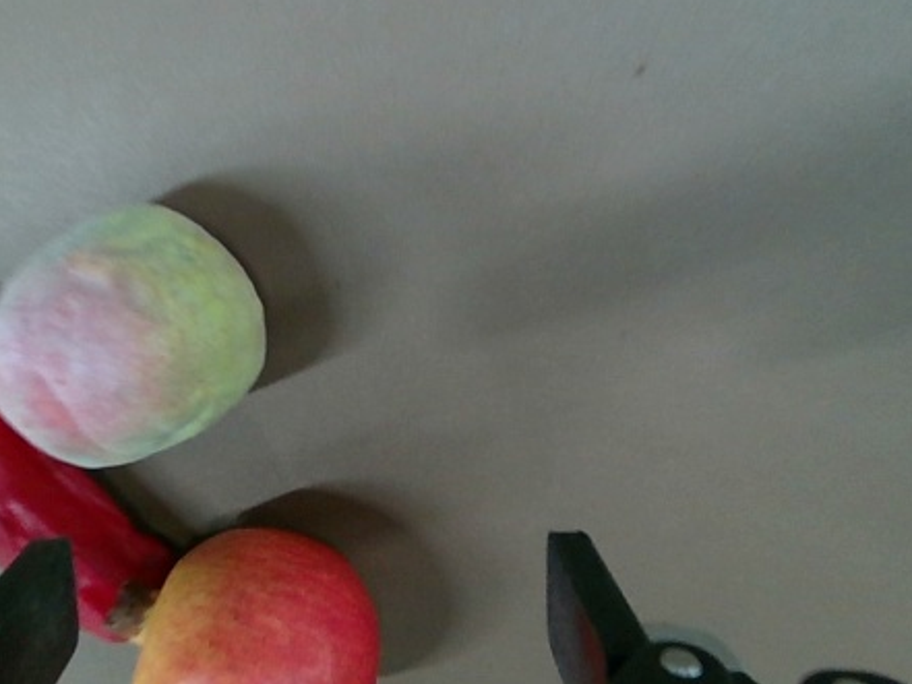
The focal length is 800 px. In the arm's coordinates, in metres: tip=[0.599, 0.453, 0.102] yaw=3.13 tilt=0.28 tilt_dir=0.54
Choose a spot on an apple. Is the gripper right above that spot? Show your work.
Apple: at (257, 639)
Where the gripper would land: (402, 367)
Gap right in the picture ≈ -0.030 m
Gap up in the picture ≈ -0.062 m
Picture right, in the arm's axes = (cos(yaw), sin(yaw)) = (cos(3.13), sin(3.13)) = (-1.000, 0.012)
Picture up, in the arm's axes = (-sin(yaw), cos(yaw)) = (-0.012, -1.000)
Move = gap right × picture right + gap up × picture up = -0.030 × (-1.000, 0.012) + (-0.062) × (-0.012, -1.000) = (0.031, 0.062) m
Target = tip + move = (0.599, 0.453) + (0.031, 0.062) = (0.630, 0.515) m
Length of the move = √(0.031² + 0.062²) = 0.069 m
Lined up (within 0.02 m)? 0.069 ≥ 0.02, so no
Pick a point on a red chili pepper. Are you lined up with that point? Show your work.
Red chili pepper: at (21, 494)
Where the gripper would land: (402, 367)
Gap right in the picture ≈ -0.122 m
Gap up in the picture ≈ -0.042 m
Picture right, in the arm's axes = (cos(yaw), sin(yaw)) = (cos(3.13), sin(3.13)) = (-1.000, 0.012)
Picture up, in the arm's axes = (-sin(yaw), cos(yaw)) = (-0.012, -1.000)
Move = gap right × picture right + gap up × picture up = -0.122 × (-1.000, 0.012) + (-0.042) × (-0.012, -1.000) = (0.123, 0.041) m
Target = tip + move = (0.599, 0.453) + (0.123, 0.041) = (0.722, 0.494) m
Length of the move = √(0.123² + 0.041²) = 0.130 m
Lined up (within 0.02 m)? 0.130 ≥ 0.02, so no
